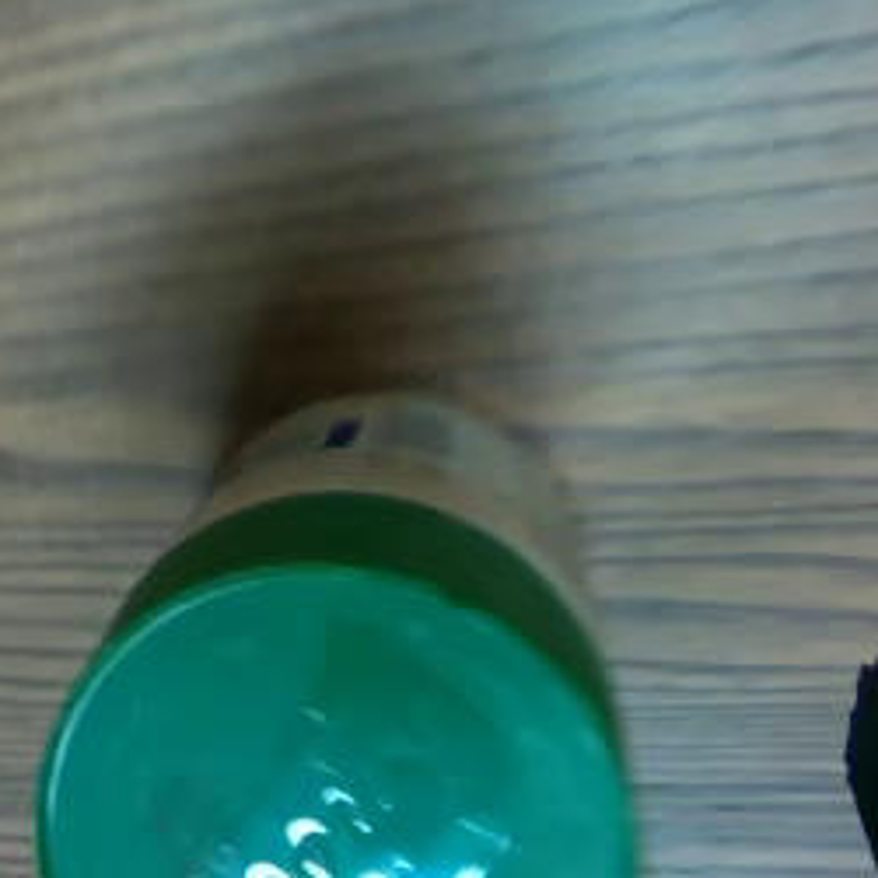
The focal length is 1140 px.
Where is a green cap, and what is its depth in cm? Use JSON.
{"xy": [330, 757], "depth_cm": 11.1}
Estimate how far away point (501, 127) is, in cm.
19.1
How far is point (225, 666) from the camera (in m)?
0.11
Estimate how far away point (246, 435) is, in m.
0.20
